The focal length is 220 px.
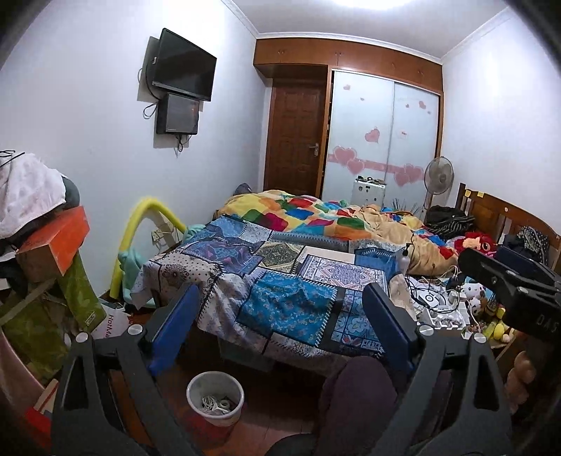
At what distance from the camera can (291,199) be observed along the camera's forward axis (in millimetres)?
1566

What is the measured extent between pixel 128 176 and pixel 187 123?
609mm

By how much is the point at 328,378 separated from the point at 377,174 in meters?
2.509

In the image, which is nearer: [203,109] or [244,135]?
[203,109]

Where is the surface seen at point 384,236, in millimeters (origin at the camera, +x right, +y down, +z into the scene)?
(584, 57, 1122)

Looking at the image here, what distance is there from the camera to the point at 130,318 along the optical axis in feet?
2.778

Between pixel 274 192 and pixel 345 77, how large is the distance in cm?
185.3

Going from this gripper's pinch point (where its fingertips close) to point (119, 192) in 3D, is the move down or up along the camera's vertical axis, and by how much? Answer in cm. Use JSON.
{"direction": "up", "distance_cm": 23.6}

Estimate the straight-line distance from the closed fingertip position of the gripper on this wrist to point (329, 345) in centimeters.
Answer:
53.8

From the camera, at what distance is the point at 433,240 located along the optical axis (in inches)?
41.04

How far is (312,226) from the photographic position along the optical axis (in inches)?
42.91

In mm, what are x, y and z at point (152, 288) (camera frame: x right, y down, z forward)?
(-465, 224, 661)

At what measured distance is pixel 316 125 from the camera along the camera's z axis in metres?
2.955

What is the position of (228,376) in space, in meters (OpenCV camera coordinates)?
(-0.173, 0.497, 0.576)

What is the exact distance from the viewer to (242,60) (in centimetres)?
197.6

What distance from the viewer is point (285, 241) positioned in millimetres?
1076

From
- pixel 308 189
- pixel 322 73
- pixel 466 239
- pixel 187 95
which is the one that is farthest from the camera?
pixel 308 189

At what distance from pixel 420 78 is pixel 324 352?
10.158 ft

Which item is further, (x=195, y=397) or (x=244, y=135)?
(x=244, y=135)

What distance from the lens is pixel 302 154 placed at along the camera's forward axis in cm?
316.1

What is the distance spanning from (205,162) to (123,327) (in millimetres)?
1564

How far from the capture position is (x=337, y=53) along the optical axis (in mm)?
1989

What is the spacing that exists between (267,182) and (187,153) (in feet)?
6.354

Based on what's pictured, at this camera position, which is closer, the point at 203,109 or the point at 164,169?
the point at 164,169

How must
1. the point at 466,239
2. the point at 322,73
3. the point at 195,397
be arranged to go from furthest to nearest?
the point at 322,73 > the point at 466,239 > the point at 195,397

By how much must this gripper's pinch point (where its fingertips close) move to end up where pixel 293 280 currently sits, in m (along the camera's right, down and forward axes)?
(0.041, 0.142, 0.562)

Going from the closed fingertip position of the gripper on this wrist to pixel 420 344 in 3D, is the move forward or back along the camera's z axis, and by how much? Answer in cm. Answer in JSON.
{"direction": "back", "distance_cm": 5.8}
